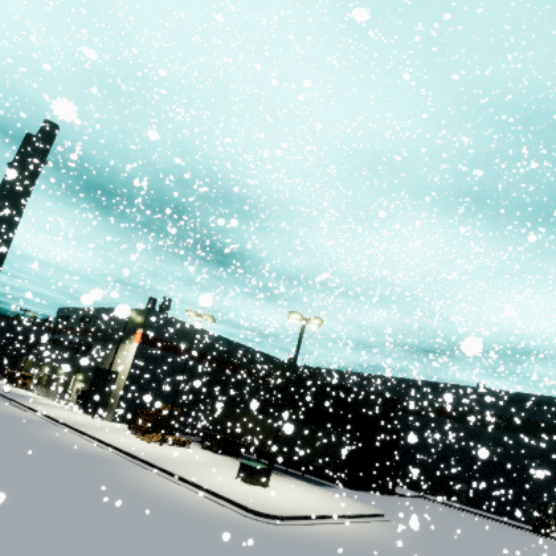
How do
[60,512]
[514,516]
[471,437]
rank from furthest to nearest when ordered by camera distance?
[471,437] > [514,516] > [60,512]

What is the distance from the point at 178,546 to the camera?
11991mm

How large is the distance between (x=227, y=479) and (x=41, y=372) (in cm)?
4135

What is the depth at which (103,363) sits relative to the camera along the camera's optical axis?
44.7 metres

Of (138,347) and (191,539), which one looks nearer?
(191,539)

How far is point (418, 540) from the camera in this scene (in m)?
19.2

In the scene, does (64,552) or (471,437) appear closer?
(64,552)

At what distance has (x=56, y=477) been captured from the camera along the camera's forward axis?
1679 centimetres

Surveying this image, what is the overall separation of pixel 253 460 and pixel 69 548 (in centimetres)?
2869

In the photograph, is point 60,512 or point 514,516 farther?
point 514,516

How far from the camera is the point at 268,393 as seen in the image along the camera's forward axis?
5318cm

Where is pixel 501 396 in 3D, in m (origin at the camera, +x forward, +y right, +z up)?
(37.44, 21.11, -11.38)

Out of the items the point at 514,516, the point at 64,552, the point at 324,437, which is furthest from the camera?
the point at 514,516

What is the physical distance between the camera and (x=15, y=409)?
34.7 m

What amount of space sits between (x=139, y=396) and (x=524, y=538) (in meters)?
34.2

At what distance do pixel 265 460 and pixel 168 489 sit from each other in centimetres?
2158

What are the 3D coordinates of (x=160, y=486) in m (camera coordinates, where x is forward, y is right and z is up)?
(19.00, -5.17, -9.51)

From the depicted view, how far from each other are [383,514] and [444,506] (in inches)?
629

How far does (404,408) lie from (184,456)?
25.4 metres

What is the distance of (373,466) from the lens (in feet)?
112

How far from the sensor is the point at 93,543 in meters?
11.0

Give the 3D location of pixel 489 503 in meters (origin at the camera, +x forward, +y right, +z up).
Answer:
(34.96, 18.93, -20.35)

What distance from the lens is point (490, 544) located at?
22.0 metres
